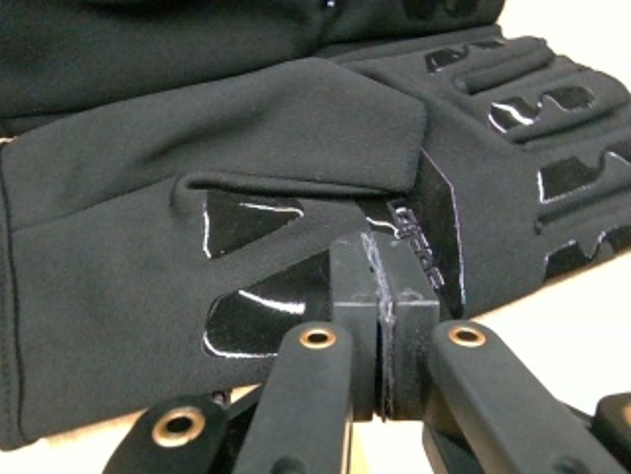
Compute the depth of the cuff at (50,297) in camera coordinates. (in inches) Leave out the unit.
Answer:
4.7
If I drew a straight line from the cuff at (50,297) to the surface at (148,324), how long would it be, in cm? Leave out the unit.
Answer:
3.0
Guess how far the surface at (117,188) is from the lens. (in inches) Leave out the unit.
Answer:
5.5
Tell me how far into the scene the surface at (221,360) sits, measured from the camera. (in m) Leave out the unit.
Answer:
0.108
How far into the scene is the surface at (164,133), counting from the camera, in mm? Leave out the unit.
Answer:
141
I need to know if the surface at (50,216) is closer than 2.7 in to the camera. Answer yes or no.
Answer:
No
